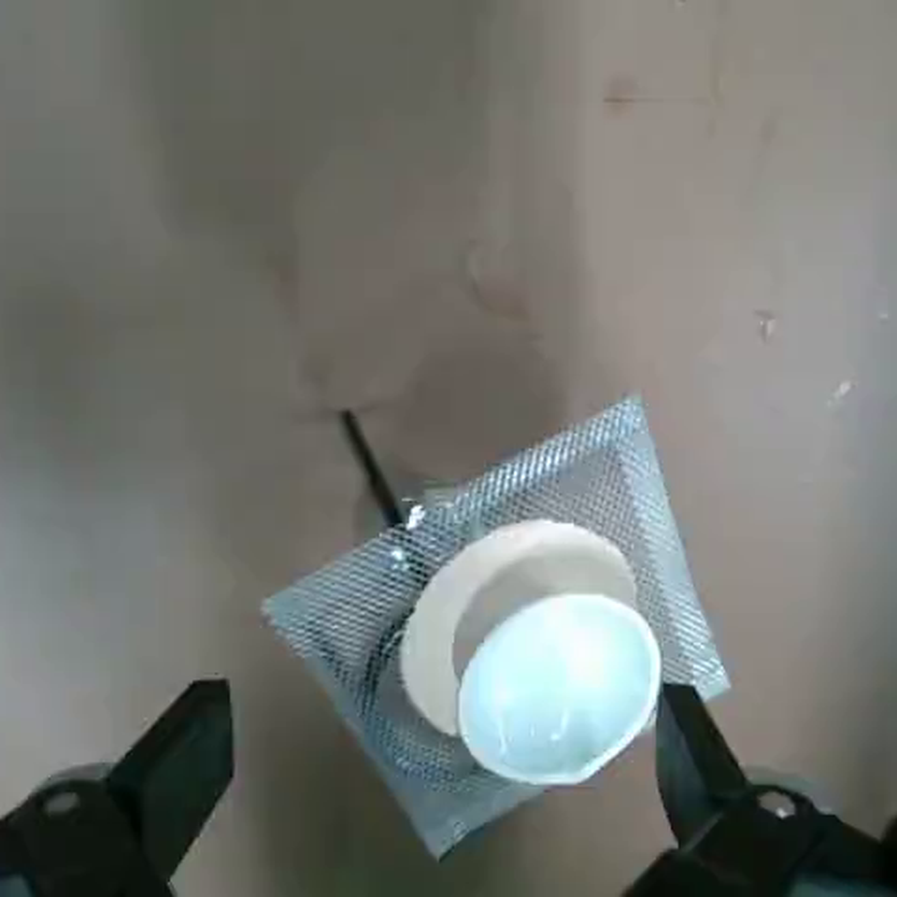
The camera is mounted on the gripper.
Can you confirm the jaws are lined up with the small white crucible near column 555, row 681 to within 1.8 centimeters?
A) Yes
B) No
B) No
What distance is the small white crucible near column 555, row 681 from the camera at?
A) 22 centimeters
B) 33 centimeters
A) 22 centimeters
